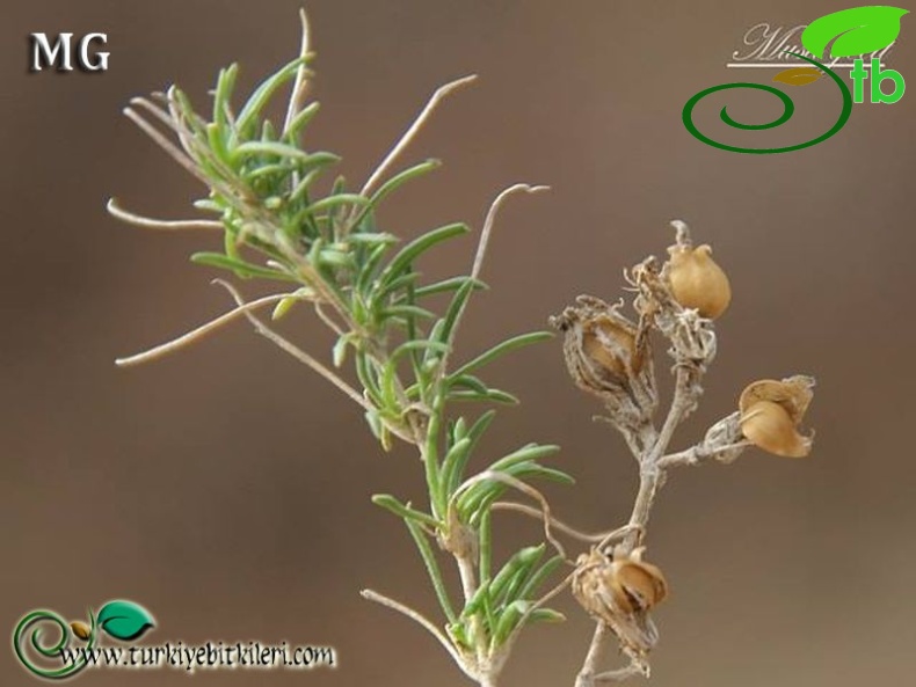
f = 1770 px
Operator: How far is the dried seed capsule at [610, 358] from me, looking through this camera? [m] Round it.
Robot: 0.13
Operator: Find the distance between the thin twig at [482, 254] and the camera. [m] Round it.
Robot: 0.14
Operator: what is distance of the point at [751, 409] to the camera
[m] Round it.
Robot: 0.13
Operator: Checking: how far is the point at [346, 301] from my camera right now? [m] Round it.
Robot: 0.13
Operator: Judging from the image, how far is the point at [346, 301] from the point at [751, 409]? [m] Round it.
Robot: 0.03
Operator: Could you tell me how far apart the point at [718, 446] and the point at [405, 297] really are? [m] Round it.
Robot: 0.03
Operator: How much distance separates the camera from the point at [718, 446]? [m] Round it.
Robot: 0.13
